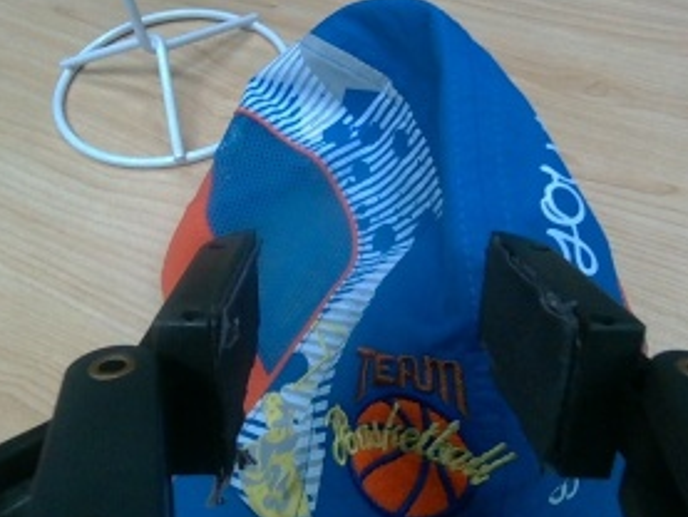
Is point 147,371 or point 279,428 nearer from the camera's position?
point 147,371

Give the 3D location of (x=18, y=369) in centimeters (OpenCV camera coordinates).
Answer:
(-13.1, 4.4, 21.0)

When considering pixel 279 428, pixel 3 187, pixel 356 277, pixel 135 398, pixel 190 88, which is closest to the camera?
pixel 135 398

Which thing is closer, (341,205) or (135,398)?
(135,398)

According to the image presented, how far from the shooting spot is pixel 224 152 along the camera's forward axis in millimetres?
210

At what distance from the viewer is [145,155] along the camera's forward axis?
27.6cm

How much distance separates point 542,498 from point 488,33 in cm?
28.1

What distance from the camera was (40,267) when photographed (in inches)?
9.35

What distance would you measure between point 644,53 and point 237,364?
33.0 centimetres

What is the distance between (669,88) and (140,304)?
29.6cm

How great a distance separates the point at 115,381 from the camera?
0.07m

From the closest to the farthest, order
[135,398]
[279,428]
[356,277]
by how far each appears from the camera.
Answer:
[135,398], [279,428], [356,277]

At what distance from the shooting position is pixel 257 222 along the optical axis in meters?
0.20

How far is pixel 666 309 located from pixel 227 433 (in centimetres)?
20.8

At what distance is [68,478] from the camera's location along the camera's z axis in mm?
51

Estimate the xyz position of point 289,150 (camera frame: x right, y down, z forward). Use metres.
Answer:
(-0.022, -0.042, 0.210)

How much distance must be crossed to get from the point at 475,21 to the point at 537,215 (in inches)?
9.96

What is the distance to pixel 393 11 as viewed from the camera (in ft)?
0.57

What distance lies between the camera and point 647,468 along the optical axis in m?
0.07

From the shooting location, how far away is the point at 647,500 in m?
0.07

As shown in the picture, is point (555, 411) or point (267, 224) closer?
point (555, 411)

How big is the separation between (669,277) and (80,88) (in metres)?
0.32

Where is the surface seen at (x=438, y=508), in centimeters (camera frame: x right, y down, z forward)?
(2.2, 6.0, 13.1)
